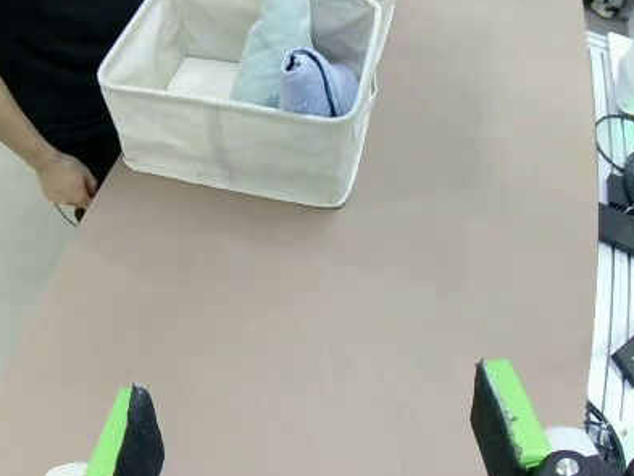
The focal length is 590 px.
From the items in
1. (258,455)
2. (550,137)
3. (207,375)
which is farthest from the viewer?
(550,137)

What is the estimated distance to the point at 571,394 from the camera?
56.3cm

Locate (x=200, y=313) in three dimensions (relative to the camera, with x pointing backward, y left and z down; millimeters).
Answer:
(-593, 119, 79)

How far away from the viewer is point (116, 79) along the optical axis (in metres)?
0.613

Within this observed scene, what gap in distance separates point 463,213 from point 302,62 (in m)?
0.272

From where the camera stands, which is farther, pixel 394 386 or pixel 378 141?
pixel 378 141

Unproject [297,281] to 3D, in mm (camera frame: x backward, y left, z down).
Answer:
(-618, 20, 46)

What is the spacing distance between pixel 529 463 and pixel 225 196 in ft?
1.965

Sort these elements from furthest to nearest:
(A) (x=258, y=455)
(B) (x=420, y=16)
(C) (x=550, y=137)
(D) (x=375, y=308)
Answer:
(B) (x=420, y=16)
(C) (x=550, y=137)
(D) (x=375, y=308)
(A) (x=258, y=455)

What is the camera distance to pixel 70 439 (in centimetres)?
51.5

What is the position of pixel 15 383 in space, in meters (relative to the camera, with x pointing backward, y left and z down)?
(-0.539, 0.309, 0.154)

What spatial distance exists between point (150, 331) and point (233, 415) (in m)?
0.123

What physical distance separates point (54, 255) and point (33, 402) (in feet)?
3.824

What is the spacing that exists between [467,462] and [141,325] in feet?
1.166

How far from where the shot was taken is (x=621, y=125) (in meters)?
0.966

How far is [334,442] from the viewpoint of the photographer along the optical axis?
53.3cm

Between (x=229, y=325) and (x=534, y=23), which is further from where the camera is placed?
(x=534, y=23)

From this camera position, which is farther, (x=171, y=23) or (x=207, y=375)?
(x=171, y=23)

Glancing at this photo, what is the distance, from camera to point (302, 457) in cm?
52.3

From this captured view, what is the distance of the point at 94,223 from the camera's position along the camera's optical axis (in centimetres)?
64.4

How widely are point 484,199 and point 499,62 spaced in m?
0.256

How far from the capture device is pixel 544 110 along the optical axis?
76.7 centimetres

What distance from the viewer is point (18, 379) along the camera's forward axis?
0.542 meters
